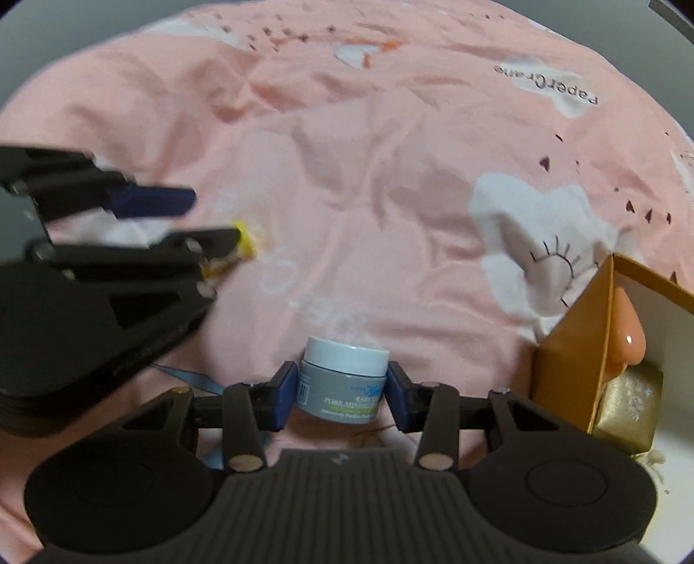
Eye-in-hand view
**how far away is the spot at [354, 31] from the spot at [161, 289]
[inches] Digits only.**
19.1

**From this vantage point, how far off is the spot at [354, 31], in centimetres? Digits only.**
36.8

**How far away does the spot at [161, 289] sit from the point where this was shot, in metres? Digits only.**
0.086

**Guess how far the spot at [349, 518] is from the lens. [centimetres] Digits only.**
4.2

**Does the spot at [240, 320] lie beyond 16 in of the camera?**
No.

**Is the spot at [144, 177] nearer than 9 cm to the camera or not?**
No.

